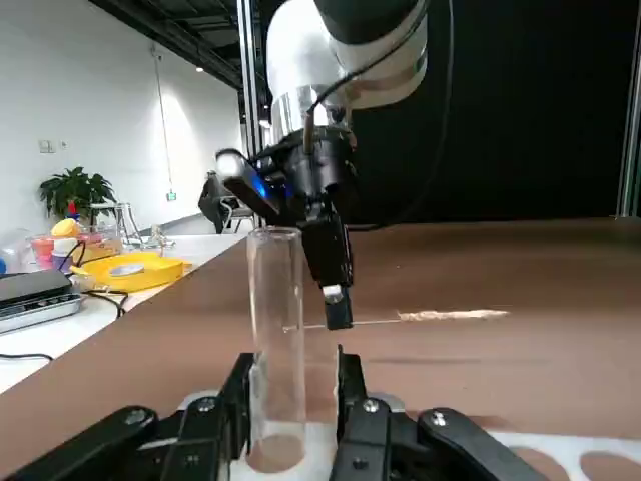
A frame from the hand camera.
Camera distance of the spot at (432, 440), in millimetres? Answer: 96mm or so.
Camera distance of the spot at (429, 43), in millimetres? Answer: 1171mm or so.
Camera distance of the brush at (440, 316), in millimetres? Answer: 512mm or so.
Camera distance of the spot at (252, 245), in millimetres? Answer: 128mm or so.
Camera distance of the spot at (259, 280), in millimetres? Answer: 128mm or so.
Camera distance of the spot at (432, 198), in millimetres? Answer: 1268mm or so.
